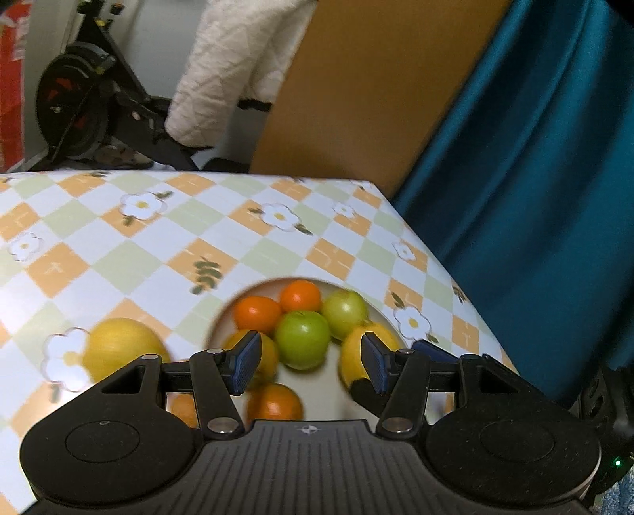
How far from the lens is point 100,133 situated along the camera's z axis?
0.815 meters

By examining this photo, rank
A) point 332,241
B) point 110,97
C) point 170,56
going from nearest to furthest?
point 332,241 → point 110,97 → point 170,56

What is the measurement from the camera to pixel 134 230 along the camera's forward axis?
0.280m

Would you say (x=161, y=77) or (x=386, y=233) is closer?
(x=386, y=233)

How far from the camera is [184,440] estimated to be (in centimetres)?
5.3

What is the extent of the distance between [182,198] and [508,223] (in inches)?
20.97

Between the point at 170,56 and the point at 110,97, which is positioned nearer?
the point at 110,97

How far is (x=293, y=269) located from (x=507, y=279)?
1.292 ft

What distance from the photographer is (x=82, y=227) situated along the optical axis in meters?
0.250

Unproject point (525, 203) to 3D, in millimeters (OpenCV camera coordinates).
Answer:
(378, -113, 413)

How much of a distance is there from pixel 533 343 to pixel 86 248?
0.650 meters

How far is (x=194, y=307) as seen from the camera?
0.253m

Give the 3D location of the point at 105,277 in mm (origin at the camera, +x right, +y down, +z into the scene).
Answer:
(-191, 9, 229)

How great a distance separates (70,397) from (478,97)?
70.9 cm

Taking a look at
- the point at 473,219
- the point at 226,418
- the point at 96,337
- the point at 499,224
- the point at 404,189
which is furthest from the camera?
the point at 404,189

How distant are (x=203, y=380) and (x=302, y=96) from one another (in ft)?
1.793

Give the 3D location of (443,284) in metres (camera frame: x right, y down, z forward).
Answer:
(0.211, 0.025, 0.436)

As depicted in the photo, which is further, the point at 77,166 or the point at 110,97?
the point at 77,166

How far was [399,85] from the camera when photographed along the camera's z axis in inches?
18.09

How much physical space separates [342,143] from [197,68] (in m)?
0.395

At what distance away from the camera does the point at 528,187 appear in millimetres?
403

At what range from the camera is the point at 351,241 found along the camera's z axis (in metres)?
0.415

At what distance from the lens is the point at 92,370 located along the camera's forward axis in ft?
0.475
